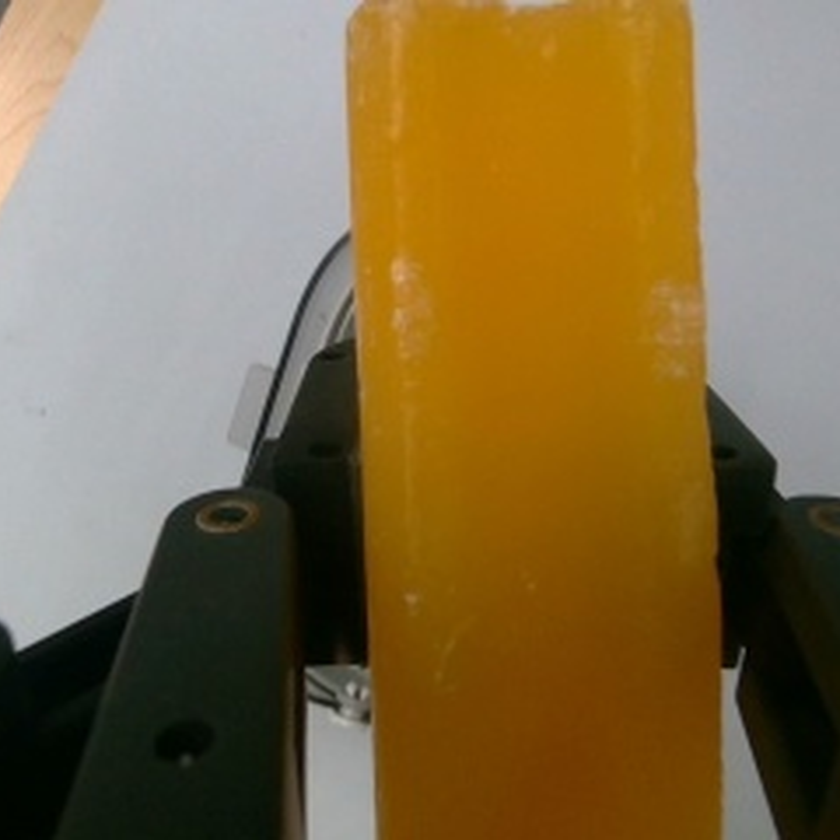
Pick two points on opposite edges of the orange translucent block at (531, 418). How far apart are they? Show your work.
Real span ≈ 3.4 cm
Opposite edges: (361, 425), (703, 412)
Span in the image = √((703 − 361)² + (425 − 412)²) = 342 px
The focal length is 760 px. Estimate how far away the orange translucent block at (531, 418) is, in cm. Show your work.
Depth = focal length × real span ÷ span in the image = 760 × 3.4 ÷ 342 = 7.6 cm
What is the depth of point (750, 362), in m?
0.224
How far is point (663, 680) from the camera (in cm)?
7.4
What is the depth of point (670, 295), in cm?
7.6
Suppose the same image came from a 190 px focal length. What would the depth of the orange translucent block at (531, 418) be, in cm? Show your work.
Depth = focal length × real span ÷ span in the image = 190 × 3.4 ÷ 342 = 1.9 cm
